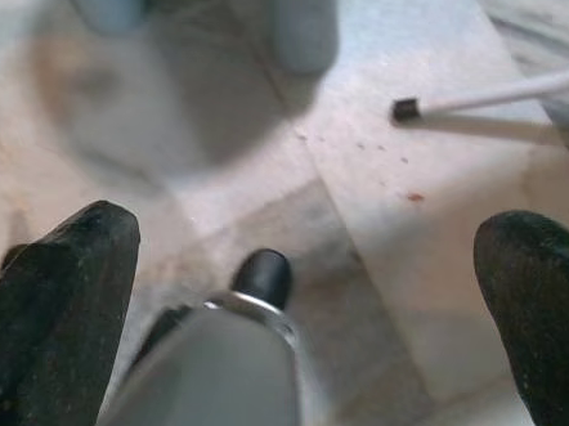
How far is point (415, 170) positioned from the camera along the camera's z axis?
655 millimetres

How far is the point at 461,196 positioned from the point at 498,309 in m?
0.585

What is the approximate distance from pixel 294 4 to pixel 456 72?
0.250m

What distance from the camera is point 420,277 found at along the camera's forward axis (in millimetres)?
638

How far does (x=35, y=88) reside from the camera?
668mm

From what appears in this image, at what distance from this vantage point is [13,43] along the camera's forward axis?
676mm

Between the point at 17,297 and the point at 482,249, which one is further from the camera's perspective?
the point at 482,249

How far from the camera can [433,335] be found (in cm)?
63.0

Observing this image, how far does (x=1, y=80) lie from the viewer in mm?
670

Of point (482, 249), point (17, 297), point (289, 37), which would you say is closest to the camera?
point (17, 297)

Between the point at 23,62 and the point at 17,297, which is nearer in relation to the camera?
the point at 17,297

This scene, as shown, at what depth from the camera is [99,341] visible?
80mm

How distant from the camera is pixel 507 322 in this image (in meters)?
0.092

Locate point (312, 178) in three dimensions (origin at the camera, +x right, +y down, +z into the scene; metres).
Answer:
(0.033, -0.044, 0.654)

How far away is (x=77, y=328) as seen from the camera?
0.227 ft

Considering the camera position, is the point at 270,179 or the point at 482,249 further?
the point at 270,179

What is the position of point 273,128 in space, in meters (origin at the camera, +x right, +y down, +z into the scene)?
(-0.015, -0.109, 0.662)

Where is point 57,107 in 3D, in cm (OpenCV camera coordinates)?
(-29.8, -13.8, 66.4)

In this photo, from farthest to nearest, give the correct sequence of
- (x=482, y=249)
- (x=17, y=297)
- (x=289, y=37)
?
(x=289, y=37) > (x=482, y=249) > (x=17, y=297)

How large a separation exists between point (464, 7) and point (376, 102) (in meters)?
0.176

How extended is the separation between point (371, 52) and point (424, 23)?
0.080m

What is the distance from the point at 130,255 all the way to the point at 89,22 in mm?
654

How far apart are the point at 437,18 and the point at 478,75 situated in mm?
92
